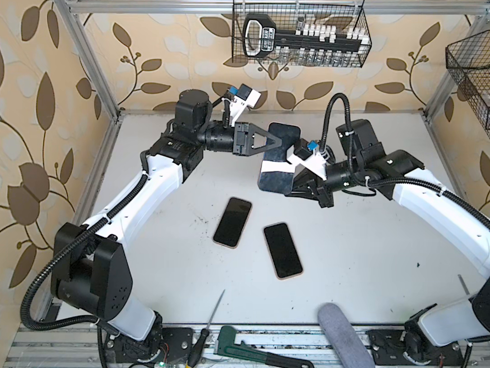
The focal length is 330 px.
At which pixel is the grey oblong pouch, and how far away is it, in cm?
(330, 316), 76.5 cm
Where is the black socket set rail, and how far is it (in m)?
(262, 38), 0.852 m
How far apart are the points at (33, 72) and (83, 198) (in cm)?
42.1
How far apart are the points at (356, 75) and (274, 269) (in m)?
0.697
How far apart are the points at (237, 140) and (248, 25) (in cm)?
34.0
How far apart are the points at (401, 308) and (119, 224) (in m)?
0.706
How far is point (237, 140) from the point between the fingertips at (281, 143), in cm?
10.1
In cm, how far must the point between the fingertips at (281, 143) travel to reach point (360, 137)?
15.6
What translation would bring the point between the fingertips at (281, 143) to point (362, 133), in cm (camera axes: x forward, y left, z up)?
-6.6, -14.5, 1.7
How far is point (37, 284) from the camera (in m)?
0.392
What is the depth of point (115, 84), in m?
1.183
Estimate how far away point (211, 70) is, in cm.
112.1
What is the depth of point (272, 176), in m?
0.691
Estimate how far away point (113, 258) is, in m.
0.428
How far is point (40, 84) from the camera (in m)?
0.853
